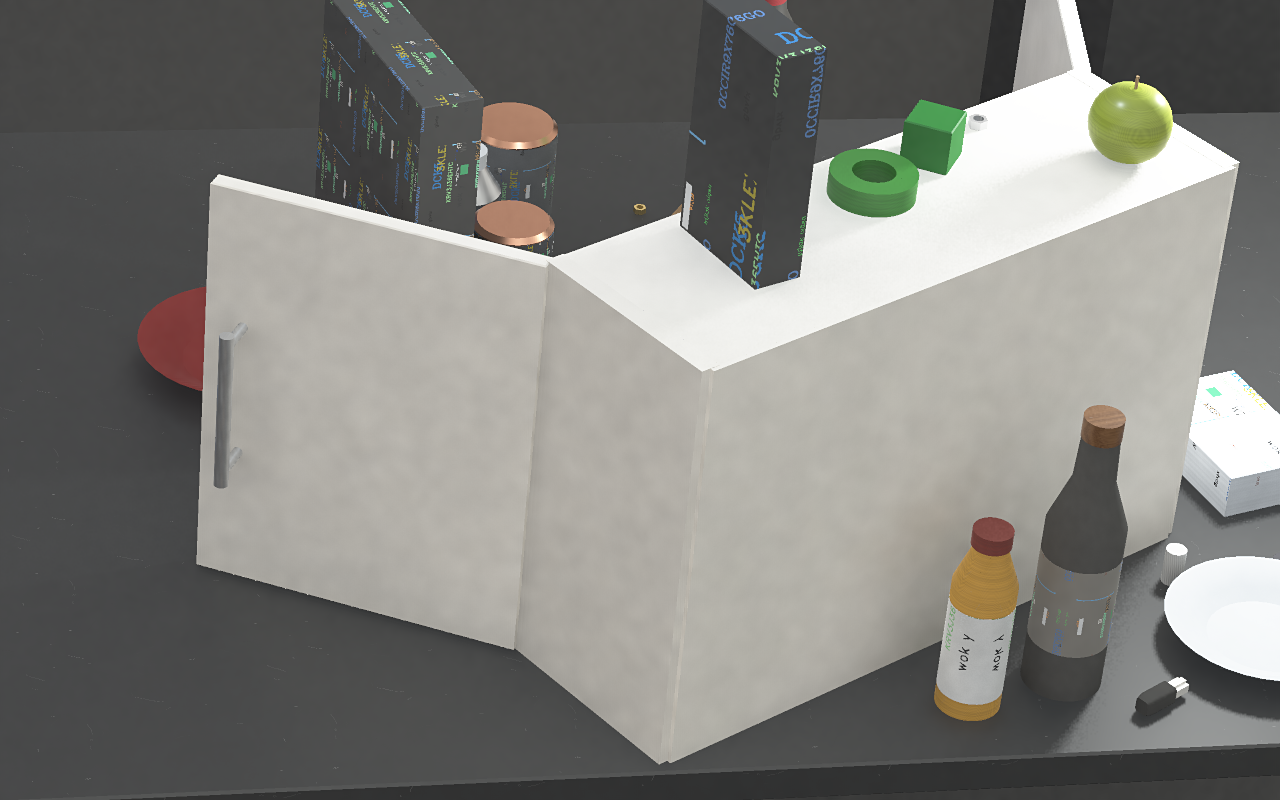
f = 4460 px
In this picture, how far from the camera is the nut near x=978, y=122? Answer in a sentence.
Along the camera's viewing axis, the nut near x=978, y=122 is 3.28m out.
In this picture, how far from the camera is point x=868, y=162? Answer in a sentence.
Along the camera's viewing axis, point x=868, y=162 is 3.19m out.
In this picture, how far from the camera is the bottle near x=1079, y=569? Answer in a sentence.
Along the camera's viewing axis, the bottle near x=1079, y=569 is 3.20m out.
In this picture, how far from the camera is the plug near x=1160, y=696? Answer in a sentence.
Along the camera's viewing axis, the plug near x=1160, y=696 is 3.25m out.
In this picture, how far from the camera is the cap near x=1173, y=562? Answer in a sentence.
Along the camera's viewing axis, the cap near x=1173, y=562 is 3.38m out.
In this picture, how far from the camera is point x=1090, y=360? Answer in a sentence.
Along the camera's viewing axis, point x=1090, y=360 is 3.26m out.
Please tell me the depth of point x=1109, y=453 as seen from the camera. Answer in a sentence.
Looking through the camera, point x=1109, y=453 is about 3.16m away.
